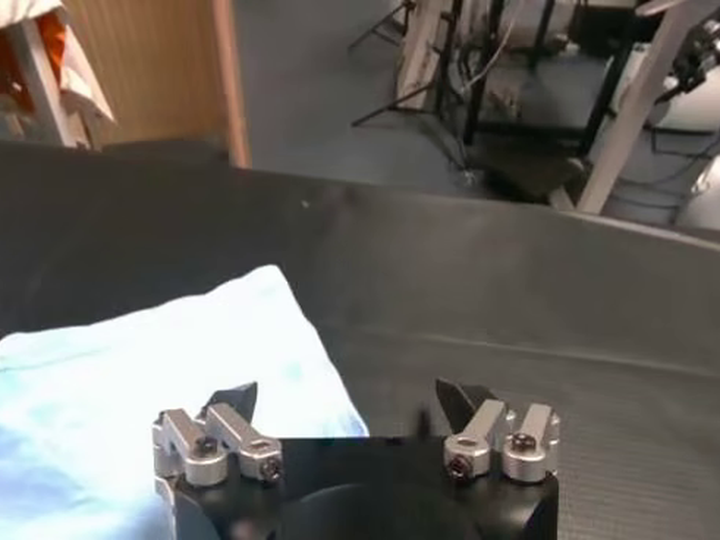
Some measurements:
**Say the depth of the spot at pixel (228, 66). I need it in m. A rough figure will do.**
1.34 meters from the camera.

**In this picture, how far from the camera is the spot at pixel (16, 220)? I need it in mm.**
314 millimeters, roughly.

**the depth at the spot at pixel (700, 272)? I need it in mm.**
I'd estimate 321 millimeters.

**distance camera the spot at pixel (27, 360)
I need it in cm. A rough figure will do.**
I'd estimate 24 centimeters.

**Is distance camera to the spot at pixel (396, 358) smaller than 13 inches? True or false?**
True.

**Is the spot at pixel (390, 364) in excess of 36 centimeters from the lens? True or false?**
False.

